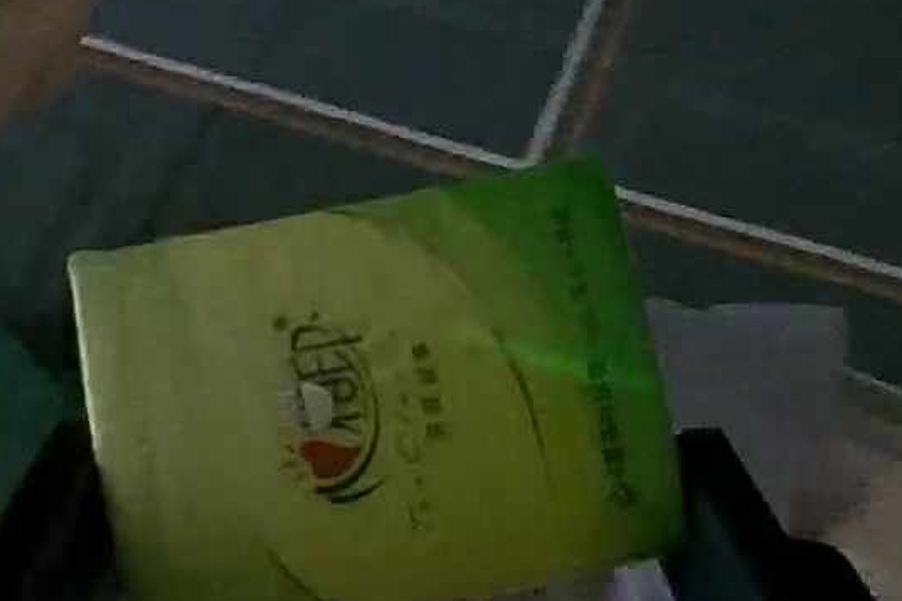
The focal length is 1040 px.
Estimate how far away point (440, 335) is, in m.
0.11
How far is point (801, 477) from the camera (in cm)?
20.1
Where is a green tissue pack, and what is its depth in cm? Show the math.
Location: (401, 404)
Edge pixels: (98, 461), (652, 356)
Apparent size = sqrt((652 - 98)**2 + (461 - 356)**2) = 564 px
Physical size ~ 5.9 cm
Depth = focal length * physical size / apparent size = 1040 * 5.9 / 564 = 10.9 cm
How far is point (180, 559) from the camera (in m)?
0.10
